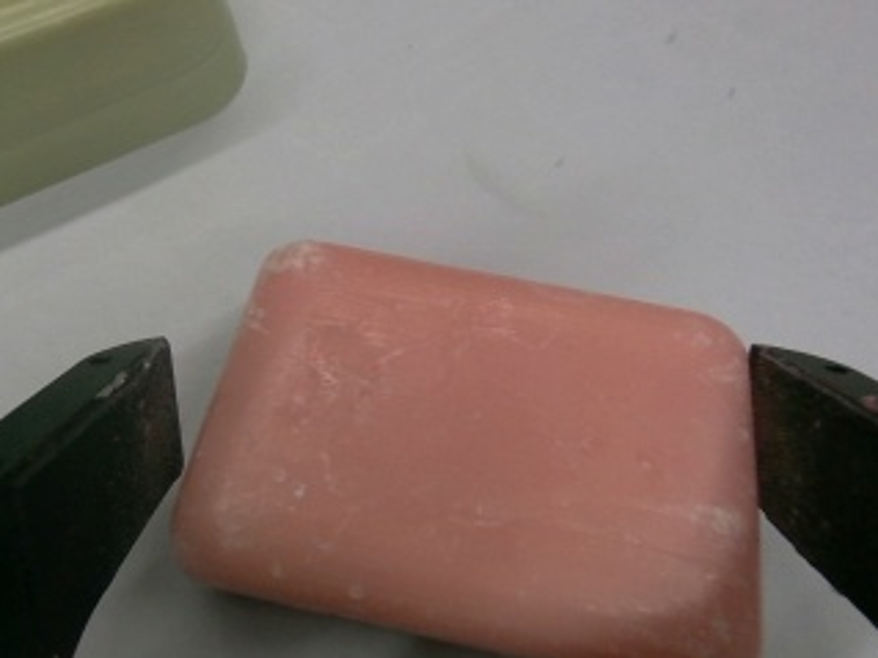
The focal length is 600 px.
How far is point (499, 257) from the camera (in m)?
0.126
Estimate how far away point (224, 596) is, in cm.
9.7
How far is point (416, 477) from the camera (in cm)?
7.9
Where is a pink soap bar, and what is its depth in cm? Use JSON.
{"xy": [469, 480], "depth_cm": 8.0}
